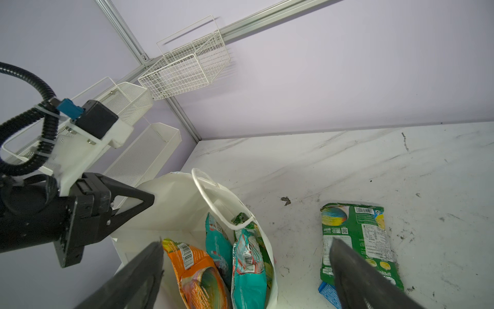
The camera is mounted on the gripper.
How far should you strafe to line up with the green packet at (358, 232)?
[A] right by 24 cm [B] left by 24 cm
A
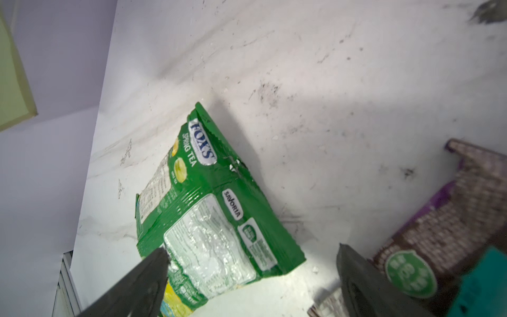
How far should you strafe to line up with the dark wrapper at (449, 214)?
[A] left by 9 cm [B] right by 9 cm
B
